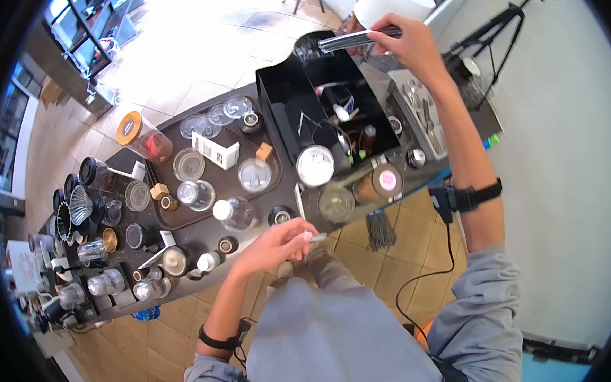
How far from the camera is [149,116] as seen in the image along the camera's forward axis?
1509 mm

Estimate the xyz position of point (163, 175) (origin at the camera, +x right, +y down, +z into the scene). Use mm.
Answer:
(-481, -52, 607)

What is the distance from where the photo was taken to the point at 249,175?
622 millimetres

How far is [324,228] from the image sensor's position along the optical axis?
680 millimetres

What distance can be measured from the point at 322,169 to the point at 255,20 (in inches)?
96.34

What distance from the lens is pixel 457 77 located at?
0.918 m

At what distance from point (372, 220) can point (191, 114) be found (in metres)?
1.393

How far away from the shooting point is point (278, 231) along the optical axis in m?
0.354

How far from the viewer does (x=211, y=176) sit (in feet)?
2.056

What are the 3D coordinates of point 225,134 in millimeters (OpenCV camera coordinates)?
(-260, -180, 641)

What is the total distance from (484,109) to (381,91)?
97.7 cm

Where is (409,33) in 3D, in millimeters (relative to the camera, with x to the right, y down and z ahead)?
(140, -220, 209)

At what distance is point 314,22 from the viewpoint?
190.5 cm

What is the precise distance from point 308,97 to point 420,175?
0.544 meters

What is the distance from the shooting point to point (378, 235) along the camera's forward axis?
1.571 meters

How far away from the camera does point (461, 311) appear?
0.184 metres

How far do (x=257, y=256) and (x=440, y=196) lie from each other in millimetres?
315
